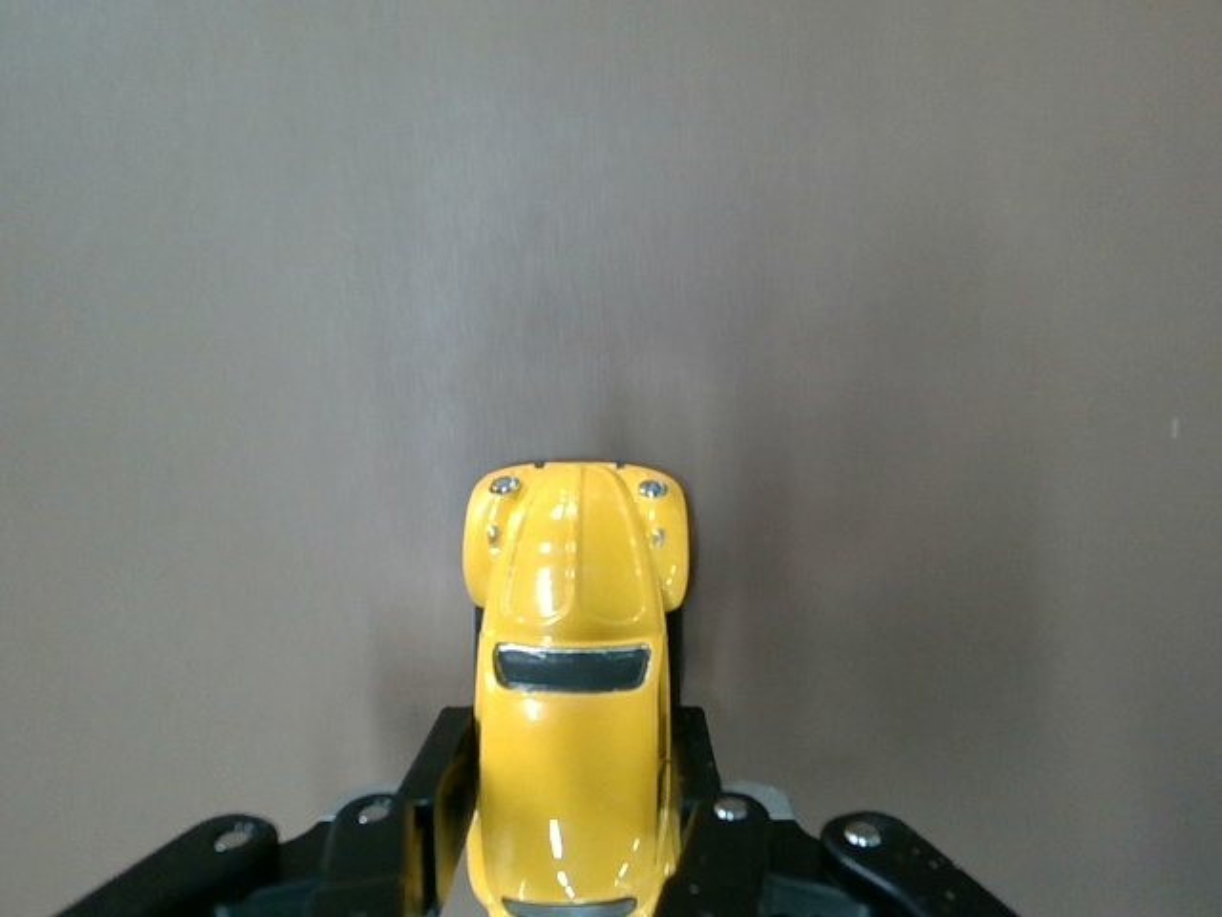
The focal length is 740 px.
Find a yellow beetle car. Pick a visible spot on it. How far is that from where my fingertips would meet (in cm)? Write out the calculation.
Where the fingertips would meet: pixel (570, 746), depth ≈ 16.4 cm
Yellow beetle car: pixel (575, 545), depth ≈ 14.2 cm
Forward = object depth - fingertip depth = 14.2 - 16.4 = -2.2 cm
Right of the fingertips ≈ 0.2 cm
Down from the fingertips ≈ -4.7 cm
Total distance = sqrt(forward^2 + right^2 + down^2) = sqrt((-2.2)^2 + 0.2^2 + (-4.7)^2) = 5.2 cm
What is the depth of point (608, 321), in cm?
17.0
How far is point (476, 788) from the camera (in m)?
0.152
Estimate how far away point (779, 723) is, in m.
0.173
